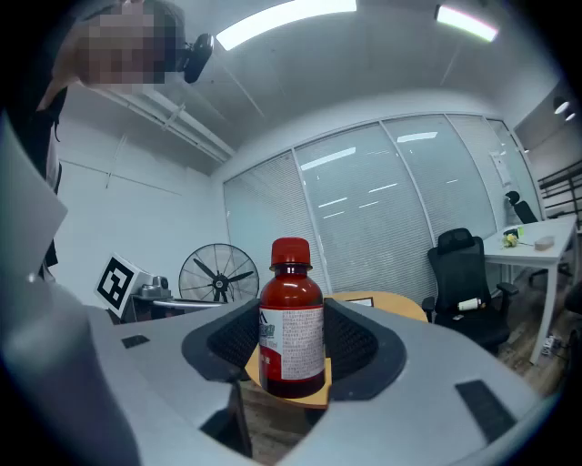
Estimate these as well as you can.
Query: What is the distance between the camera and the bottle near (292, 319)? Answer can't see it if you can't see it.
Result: 8.9 centimeters
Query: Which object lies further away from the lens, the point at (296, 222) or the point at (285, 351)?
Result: the point at (296, 222)
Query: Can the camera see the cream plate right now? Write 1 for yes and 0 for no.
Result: 0
